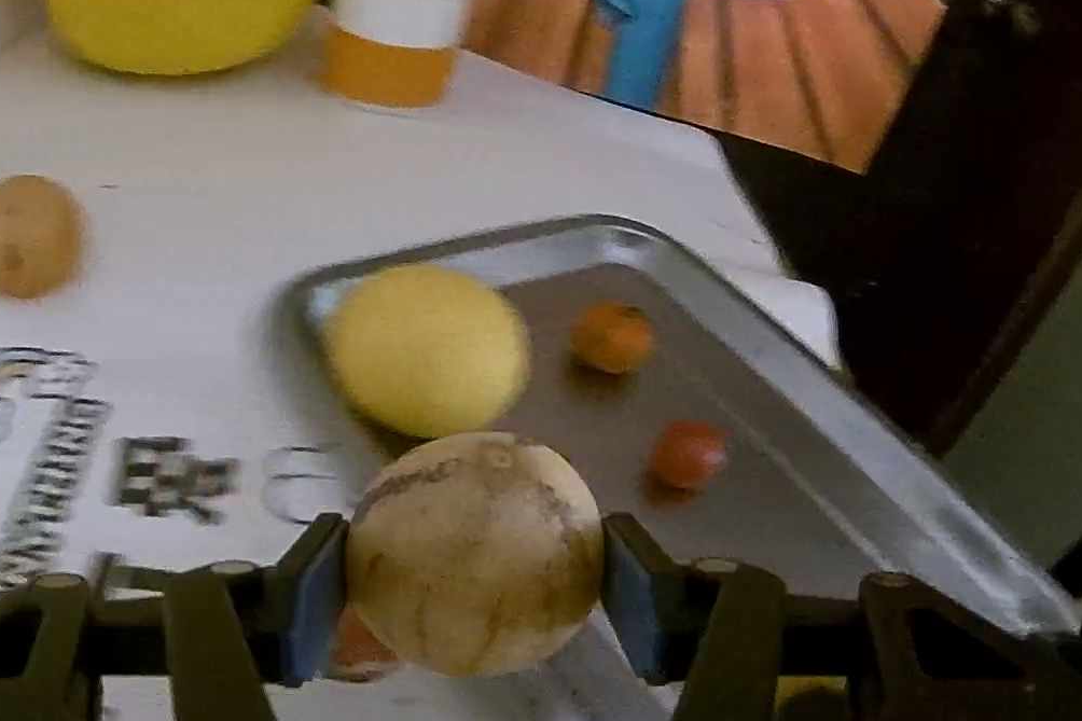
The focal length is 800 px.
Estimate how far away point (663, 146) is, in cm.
52.5
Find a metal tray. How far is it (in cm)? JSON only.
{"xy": [822, 494], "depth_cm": 27.9}
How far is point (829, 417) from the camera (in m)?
0.307
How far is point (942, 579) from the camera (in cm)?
25.3
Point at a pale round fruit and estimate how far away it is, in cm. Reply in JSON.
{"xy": [475, 542], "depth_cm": 13.1}
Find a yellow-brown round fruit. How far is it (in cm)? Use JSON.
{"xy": [26, 236], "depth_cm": 24.8}
